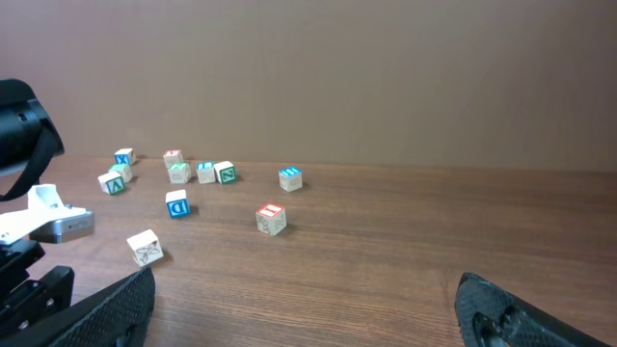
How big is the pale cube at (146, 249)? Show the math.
Physical size ≈ 3.9 cm
Edge pixels: (139, 233), (152, 262)
Apparent size = √((152 - 139)² + (262 - 233)²) = 32 px
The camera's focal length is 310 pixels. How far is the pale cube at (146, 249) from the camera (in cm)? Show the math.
Depth = focal length × physical size / apparent size = 310 × 3.9 / 32 = 37.8 cm
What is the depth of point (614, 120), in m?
0.500
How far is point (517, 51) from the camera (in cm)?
48.4
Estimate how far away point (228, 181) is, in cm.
58.2
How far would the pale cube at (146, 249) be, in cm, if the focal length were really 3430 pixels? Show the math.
Depth = focal length × physical size / apparent size = 3430 × 3.9 / 32 = 418.0 cm
